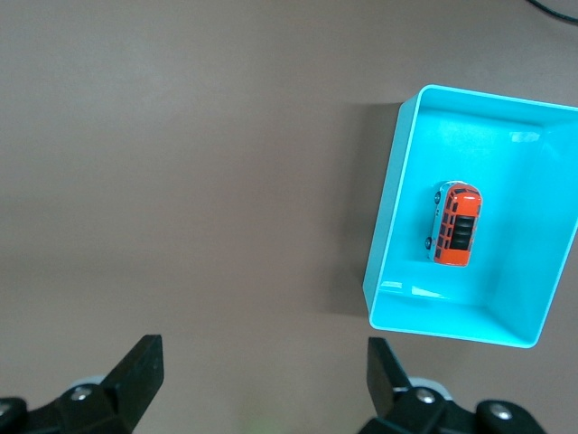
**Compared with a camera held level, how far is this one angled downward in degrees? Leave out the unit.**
77

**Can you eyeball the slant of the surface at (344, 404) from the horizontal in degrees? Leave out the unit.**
0

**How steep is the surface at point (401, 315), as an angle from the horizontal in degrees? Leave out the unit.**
88

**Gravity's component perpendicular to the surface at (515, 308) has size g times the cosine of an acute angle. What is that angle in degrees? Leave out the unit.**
88

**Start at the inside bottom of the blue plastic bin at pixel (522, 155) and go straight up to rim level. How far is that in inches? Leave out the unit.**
4.1

